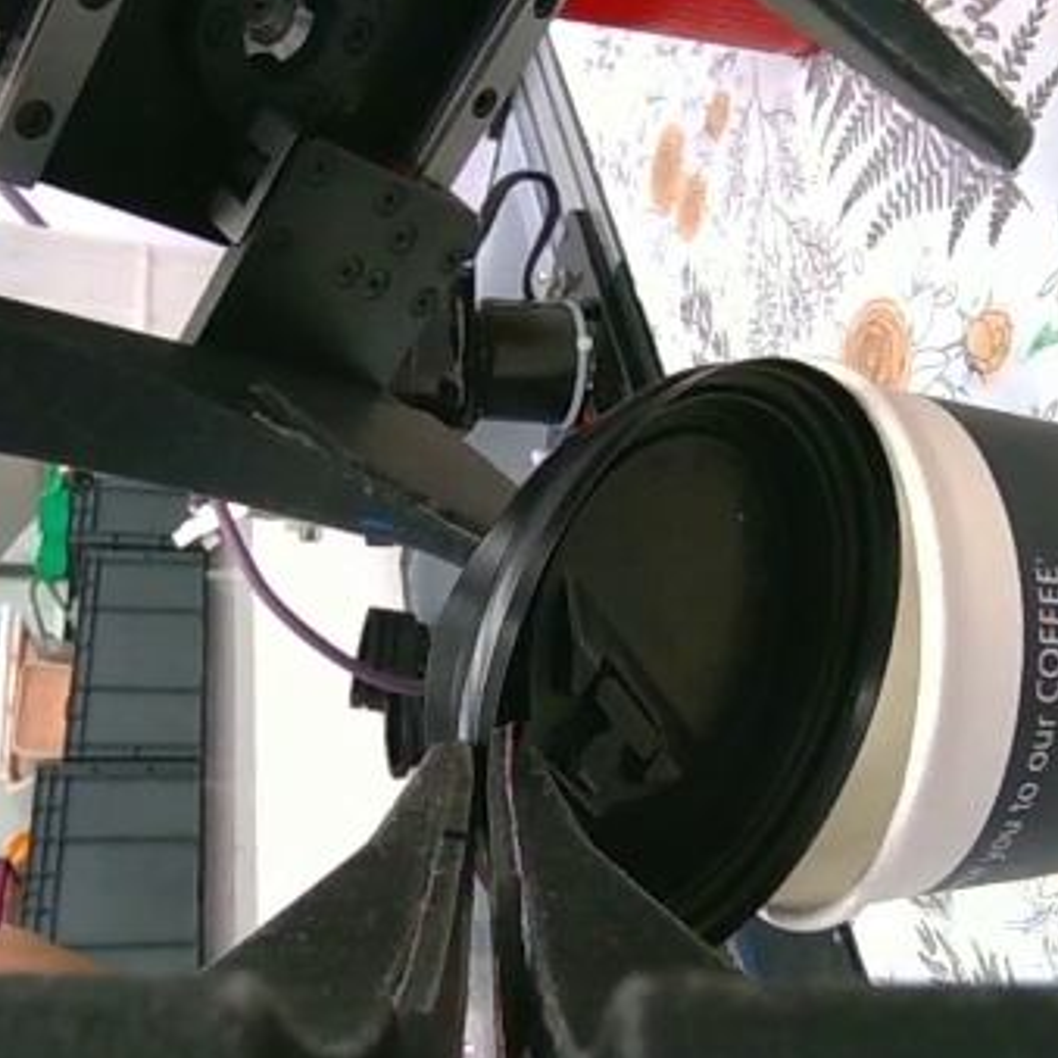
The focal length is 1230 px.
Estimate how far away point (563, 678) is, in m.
0.171
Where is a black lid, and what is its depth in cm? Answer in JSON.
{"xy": [675, 603], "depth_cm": 17.6}
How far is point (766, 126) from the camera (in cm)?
45.3
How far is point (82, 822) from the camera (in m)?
2.559
